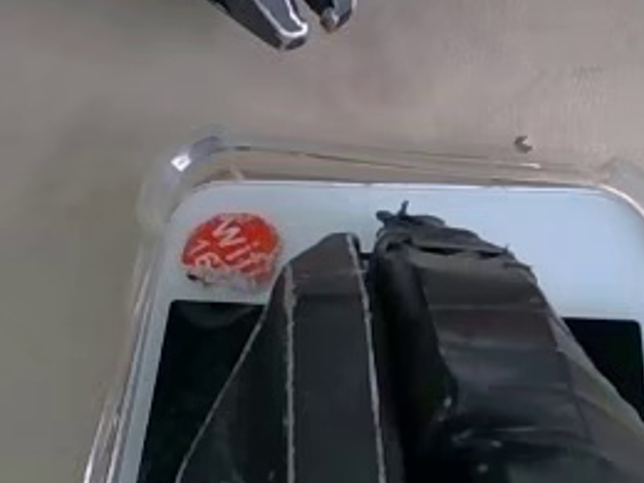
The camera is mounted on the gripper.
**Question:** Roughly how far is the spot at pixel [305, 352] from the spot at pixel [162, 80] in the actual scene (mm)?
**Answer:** About 60 mm

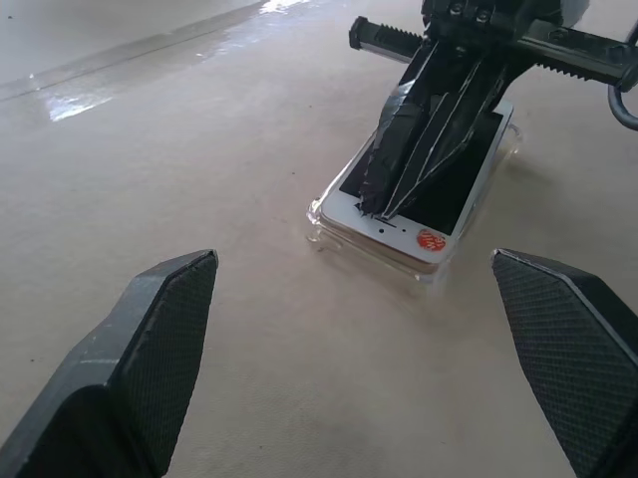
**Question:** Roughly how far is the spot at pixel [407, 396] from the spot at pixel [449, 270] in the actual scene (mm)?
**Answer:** About 53 mm

